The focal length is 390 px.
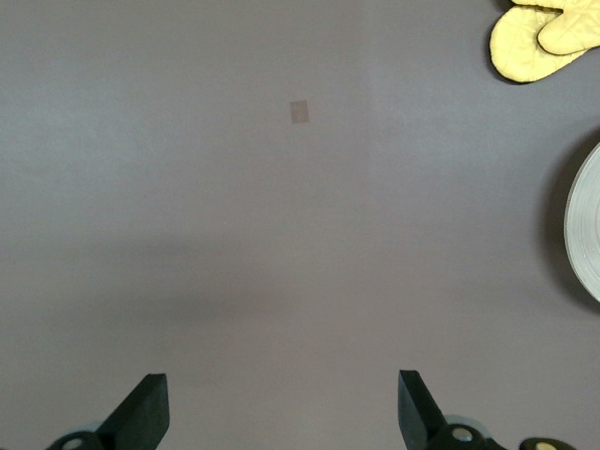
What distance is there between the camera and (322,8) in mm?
527

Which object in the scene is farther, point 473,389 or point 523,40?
point 473,389

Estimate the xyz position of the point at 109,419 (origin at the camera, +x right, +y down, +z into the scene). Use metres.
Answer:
(-0.058, 0.059, 0.117)

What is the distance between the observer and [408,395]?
128 mm

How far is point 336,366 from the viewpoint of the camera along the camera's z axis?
0.589m

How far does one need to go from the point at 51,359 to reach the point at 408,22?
0.723m

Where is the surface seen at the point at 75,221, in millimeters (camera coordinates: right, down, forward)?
(-328, -5, 575)

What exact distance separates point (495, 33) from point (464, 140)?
5.55 inches

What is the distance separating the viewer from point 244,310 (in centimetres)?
58.3

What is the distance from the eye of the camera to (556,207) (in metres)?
0.548

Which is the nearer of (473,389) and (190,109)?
(190,109)

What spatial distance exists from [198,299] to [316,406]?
0.246 meters

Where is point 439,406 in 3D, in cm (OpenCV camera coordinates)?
(21.8, 28.3, 59.2)

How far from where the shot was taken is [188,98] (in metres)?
0.547

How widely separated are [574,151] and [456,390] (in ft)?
1.284

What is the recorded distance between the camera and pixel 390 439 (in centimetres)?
60.2

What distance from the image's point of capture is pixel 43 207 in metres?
0.575

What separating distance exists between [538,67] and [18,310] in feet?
2.706

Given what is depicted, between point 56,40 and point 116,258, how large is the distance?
1.023ft

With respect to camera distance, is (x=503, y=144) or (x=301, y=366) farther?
(x=301, y=366)

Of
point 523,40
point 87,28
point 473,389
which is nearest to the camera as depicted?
point 523,40

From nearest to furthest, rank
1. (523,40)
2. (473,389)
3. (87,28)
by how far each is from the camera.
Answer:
(523,40) < (87,28) < (473,389)

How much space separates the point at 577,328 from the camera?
569 mm
